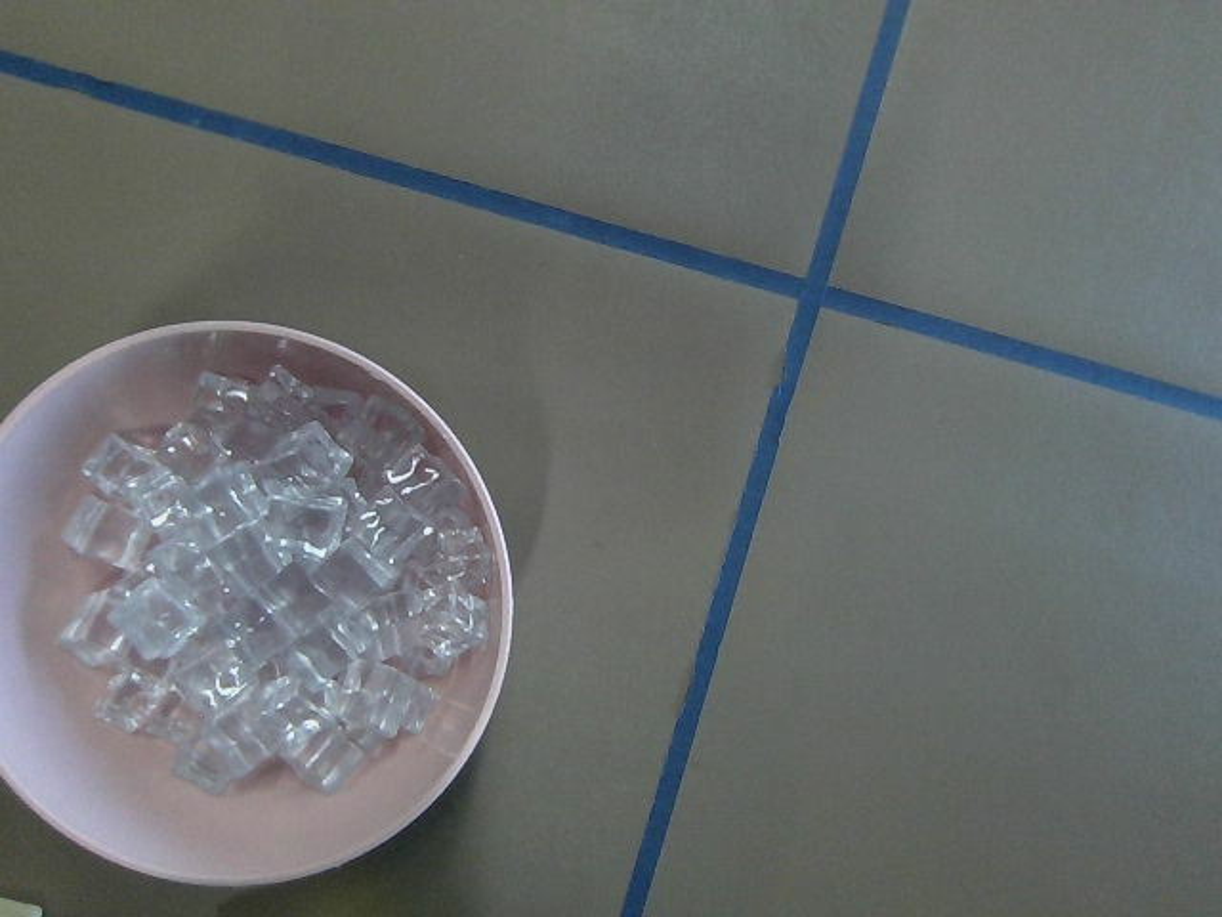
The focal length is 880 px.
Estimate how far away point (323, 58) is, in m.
0.396
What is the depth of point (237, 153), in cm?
39.7
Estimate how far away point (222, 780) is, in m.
0.356
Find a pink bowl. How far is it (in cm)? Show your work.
Position in the image: (104, 784)
Edges: (255, 323), (255, 881)
Size in the image = 881 - 323 = 558 px
True size: about 20.1 cm
Depth = focal length * true size / size in the image = 880 * 20.1 / 558 = 31.7 cm
